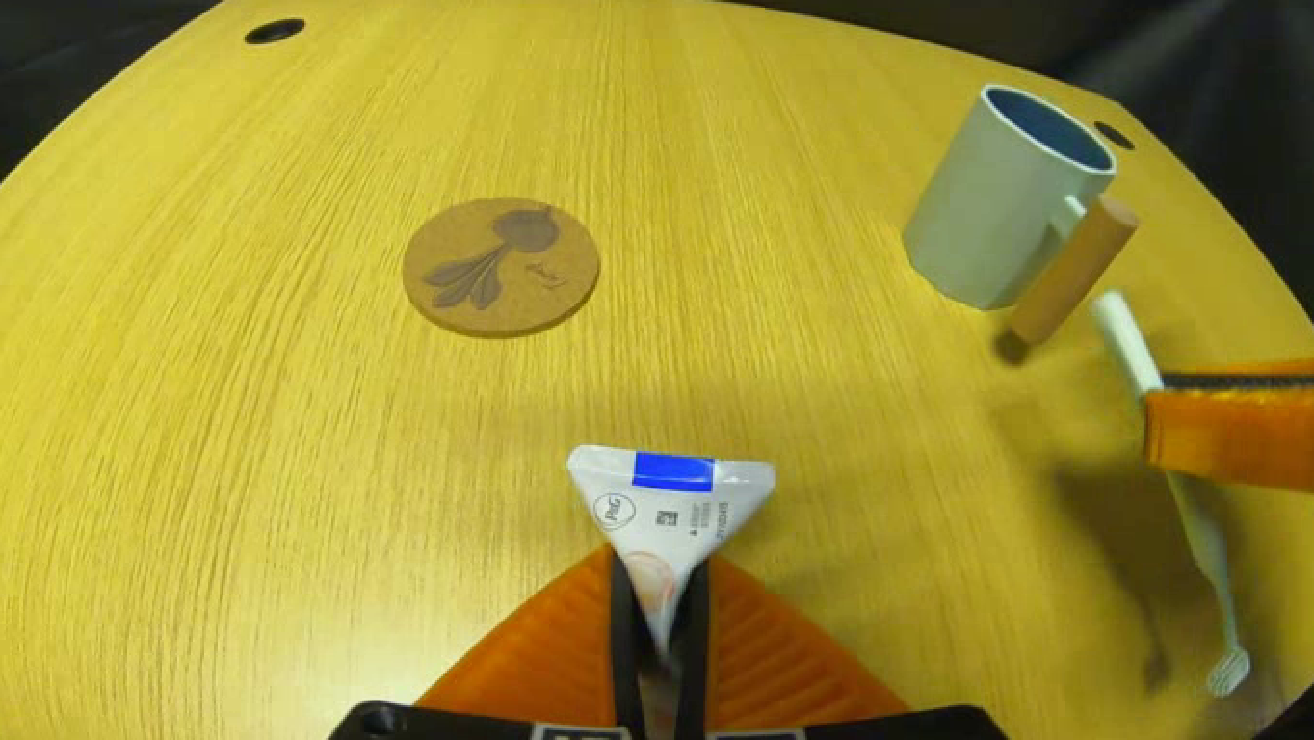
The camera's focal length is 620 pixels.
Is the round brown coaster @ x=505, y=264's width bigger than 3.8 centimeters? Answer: yes
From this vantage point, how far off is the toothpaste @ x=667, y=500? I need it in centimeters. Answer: It's about 13.6 centimeters away.
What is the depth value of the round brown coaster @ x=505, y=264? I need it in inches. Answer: That's 8.8 inches.
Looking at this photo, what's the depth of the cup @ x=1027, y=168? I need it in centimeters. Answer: Close to 20.0 centimeters.
